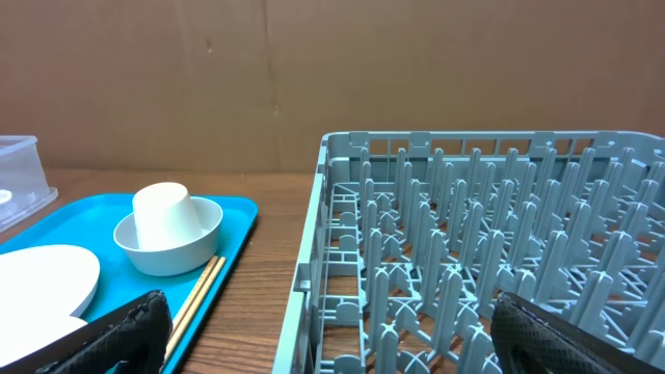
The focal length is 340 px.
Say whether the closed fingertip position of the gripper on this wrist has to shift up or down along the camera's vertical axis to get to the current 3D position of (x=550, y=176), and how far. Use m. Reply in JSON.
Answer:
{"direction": "up", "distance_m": 0.049}

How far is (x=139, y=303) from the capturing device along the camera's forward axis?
0.08 m

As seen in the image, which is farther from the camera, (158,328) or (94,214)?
(94,214)

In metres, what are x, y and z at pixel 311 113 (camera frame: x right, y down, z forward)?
(-0.032, -0.127, 0.595)

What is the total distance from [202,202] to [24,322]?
0.20 m

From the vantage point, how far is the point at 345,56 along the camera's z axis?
547mm

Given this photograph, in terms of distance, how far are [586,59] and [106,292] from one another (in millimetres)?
722

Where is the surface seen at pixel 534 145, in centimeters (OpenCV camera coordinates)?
(30.0, -5.8, 49.1)

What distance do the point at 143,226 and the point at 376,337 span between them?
10.63 inches

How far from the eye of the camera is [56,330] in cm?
30.0

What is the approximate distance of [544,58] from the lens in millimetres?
519

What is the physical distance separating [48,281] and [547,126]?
733 mm

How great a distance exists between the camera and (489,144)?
0.53 m

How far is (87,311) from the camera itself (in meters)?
0.33

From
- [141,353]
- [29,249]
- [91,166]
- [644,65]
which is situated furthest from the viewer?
[91,166]

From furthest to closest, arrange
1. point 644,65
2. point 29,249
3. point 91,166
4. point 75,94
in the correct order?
point 91,166, point 75,94, point 644,65, point 29,249

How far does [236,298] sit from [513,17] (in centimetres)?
54.5

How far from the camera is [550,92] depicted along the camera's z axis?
541 millimetres

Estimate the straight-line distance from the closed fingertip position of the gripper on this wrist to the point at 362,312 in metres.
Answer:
0.22

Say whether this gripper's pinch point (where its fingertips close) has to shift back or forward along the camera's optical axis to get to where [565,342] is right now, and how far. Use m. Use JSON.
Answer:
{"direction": "back", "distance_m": 0.029}

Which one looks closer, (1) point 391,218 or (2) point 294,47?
(1) point 391,218

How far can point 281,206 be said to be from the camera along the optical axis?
53.4 centimetres

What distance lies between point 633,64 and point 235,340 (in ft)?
2.20

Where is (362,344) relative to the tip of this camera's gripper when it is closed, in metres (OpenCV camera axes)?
(0.027, 0.096, 0.183)

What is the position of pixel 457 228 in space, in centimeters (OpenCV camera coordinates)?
(15.3, 5.0, 40.1)

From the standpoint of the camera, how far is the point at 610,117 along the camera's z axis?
0.55 m

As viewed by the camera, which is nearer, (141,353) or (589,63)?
(141,353)
